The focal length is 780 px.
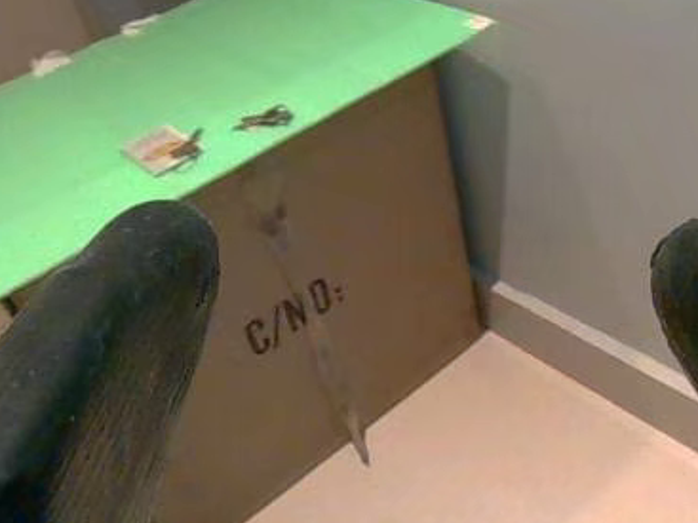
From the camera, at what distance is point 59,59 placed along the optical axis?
2.954 feet

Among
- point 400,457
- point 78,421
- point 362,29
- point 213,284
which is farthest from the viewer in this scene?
point 400,457

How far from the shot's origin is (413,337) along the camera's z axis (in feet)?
3.22

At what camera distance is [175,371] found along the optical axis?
9.0cm

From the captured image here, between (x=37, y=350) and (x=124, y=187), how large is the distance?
59.8 cm

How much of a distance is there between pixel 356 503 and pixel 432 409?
0.484 ft

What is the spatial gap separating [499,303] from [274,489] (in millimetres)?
360

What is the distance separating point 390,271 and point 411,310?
3.07 inches

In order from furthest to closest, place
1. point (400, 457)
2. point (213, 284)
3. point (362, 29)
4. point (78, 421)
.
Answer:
point (400, 457)
point (362, 29)
point (213, 284)
point (78, 421)

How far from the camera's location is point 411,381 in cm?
101.4

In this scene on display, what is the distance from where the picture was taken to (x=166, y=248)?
89mm

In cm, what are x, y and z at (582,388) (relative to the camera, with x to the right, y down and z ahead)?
(28.8, 15.6, 95.8)

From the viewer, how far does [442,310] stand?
0.99m

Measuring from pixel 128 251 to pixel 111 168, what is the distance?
2.024ft

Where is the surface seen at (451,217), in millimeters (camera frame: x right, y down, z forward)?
(125, -53, 931)

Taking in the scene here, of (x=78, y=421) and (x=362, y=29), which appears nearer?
(x=78, y=421)

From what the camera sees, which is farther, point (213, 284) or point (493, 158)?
point (493, 158)

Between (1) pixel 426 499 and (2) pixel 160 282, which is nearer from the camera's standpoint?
(2) pixel 160 282

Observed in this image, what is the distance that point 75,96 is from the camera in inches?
32.00

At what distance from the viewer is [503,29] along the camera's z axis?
75.9cm

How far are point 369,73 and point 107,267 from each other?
2.122 ft

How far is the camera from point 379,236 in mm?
869

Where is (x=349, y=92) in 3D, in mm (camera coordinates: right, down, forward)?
(0, -151, 684)
